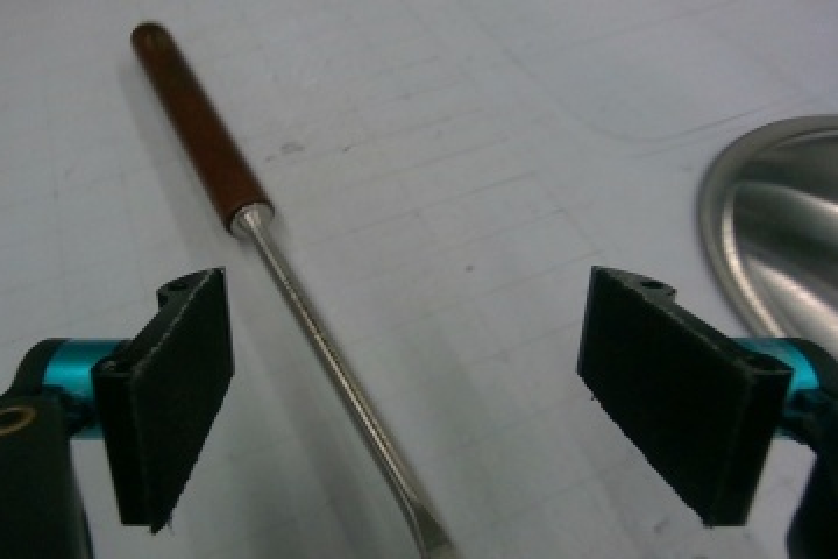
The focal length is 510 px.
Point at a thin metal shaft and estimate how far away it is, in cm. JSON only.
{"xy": [252, 217], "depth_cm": 16.5}
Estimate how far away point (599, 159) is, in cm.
18.9
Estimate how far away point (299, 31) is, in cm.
24.1
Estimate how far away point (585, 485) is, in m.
0.127
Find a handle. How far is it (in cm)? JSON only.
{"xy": [231, 185], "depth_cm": 16.8}
